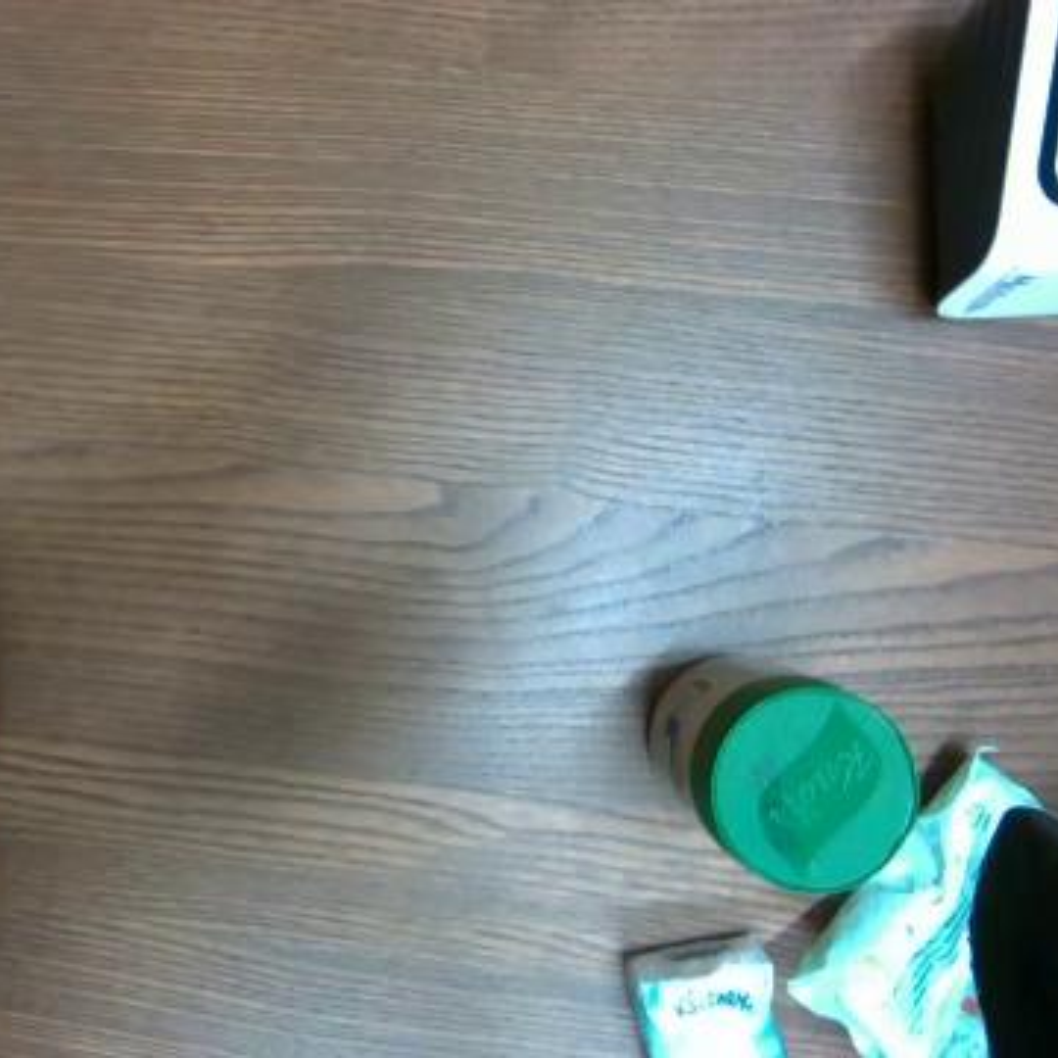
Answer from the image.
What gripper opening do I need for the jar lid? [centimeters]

6.3

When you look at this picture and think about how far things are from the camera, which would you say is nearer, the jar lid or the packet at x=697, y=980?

jar lid

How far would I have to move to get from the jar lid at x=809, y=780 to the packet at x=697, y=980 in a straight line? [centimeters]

10.7

